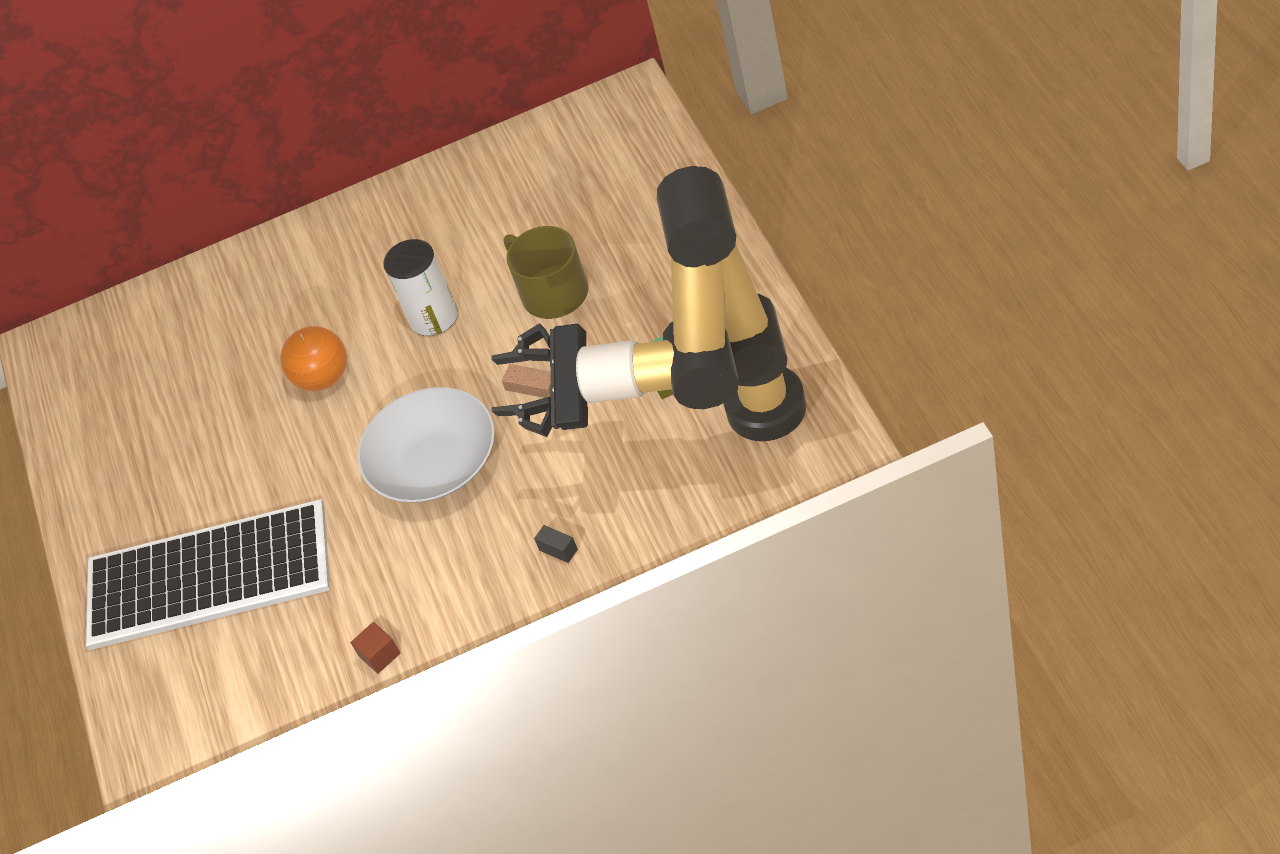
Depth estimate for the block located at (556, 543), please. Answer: 7.4 feet
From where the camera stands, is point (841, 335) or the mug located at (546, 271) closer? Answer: The mug located at (546, 271)
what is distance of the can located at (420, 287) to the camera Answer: 8.1 feet
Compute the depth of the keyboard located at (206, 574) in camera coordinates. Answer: 7.7 feet
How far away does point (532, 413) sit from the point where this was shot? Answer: 7.3 feet
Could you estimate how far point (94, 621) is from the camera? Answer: 7.7 feet
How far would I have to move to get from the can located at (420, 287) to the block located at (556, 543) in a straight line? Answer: 1.3 feet
